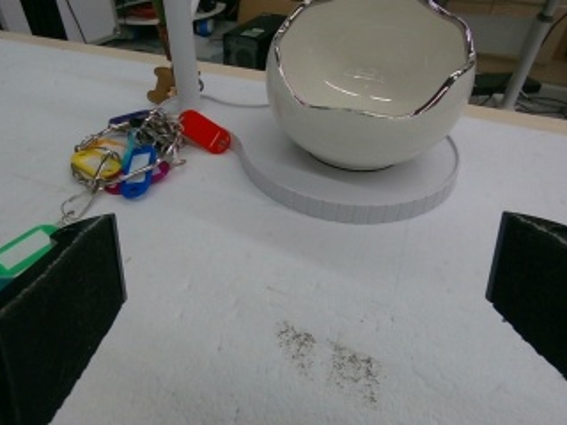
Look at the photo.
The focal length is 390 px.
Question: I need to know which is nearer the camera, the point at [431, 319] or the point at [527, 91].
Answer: The point at [431, 319]

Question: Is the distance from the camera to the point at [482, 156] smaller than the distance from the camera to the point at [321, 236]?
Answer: No

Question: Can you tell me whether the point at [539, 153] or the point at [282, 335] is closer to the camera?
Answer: The point at [282, 335]

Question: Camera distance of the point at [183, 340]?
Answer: 0.184 metres

